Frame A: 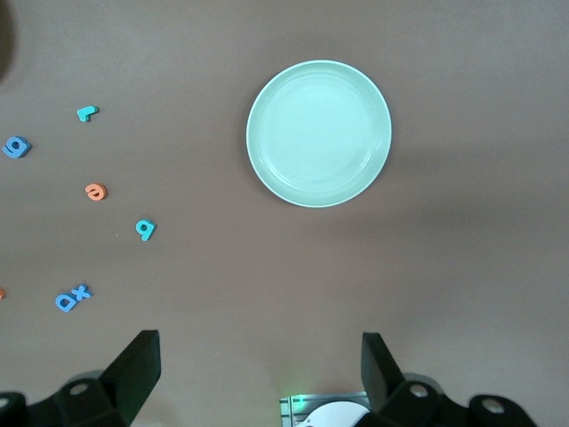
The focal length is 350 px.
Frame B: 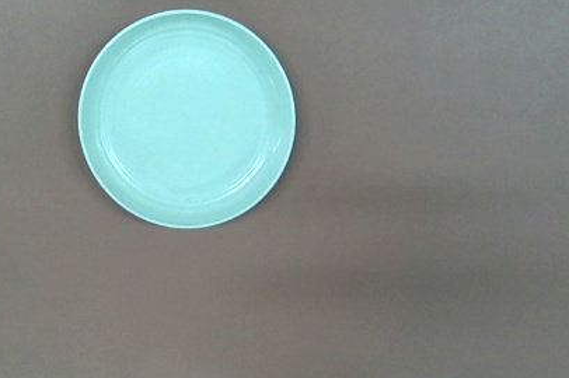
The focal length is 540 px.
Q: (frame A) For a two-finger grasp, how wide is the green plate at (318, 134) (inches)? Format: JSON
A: {"estimate_in": 7.8}
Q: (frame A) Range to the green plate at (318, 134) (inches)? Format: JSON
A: {"estimate_in": 19.2}
